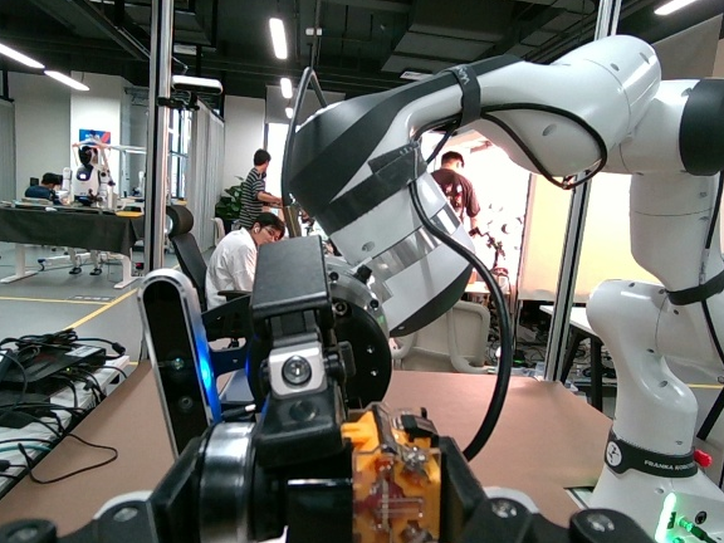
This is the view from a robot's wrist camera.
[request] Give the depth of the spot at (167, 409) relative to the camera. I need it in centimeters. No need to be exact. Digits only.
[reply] 23
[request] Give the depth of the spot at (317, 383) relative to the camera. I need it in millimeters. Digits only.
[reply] 146
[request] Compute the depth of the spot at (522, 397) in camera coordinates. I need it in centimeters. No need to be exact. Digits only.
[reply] 134
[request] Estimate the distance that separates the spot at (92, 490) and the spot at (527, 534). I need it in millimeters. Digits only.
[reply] 849
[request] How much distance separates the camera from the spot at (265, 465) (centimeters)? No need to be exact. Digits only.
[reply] 13
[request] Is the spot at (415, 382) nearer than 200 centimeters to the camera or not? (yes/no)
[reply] yes
